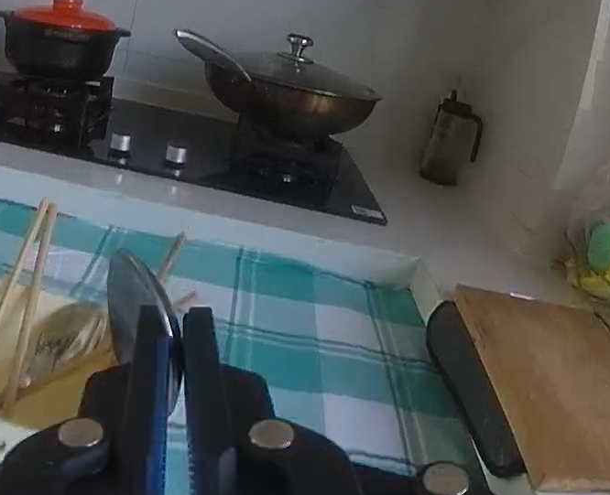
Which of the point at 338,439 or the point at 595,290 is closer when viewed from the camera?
the point at 338,439

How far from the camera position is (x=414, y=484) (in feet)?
0.258

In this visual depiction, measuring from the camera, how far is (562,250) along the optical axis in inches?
34.84

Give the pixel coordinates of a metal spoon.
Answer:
(131,293)

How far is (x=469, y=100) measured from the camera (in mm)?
1203

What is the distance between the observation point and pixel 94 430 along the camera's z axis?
79 millimetres

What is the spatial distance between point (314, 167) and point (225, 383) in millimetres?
860

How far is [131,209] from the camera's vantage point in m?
0.710

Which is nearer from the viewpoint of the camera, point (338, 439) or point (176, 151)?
point (338, 439)

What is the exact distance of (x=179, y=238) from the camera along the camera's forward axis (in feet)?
2.191

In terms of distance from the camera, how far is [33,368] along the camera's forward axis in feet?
1.108

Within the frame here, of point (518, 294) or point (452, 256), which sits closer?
point (518, 294)

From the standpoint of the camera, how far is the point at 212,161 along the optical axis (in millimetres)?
913

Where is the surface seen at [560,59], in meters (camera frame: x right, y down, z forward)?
(0.452, -0.294, 0.856)

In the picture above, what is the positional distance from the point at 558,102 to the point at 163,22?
0.844 metres

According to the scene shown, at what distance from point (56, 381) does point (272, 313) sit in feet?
1.111

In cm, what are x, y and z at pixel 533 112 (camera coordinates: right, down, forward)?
(42.0, -22.2, 93.6)

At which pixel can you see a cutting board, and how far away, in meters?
(561,384), 0.506 meters

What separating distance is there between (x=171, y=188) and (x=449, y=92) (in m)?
0.777
